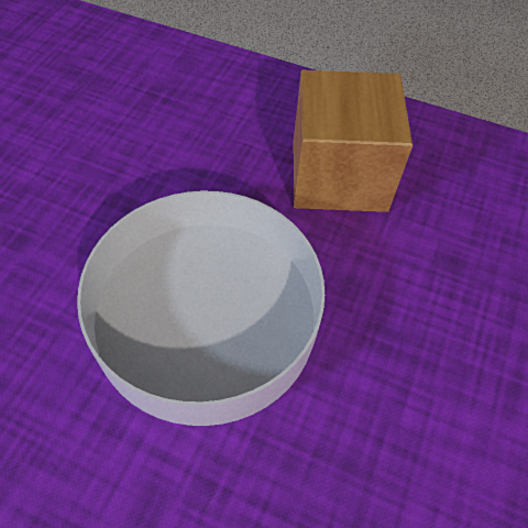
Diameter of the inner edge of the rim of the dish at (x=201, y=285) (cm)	10
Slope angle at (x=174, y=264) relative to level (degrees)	0
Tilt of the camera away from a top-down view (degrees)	33
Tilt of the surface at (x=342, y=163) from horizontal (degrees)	90
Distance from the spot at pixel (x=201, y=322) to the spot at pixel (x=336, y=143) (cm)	10
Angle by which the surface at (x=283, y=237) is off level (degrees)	89
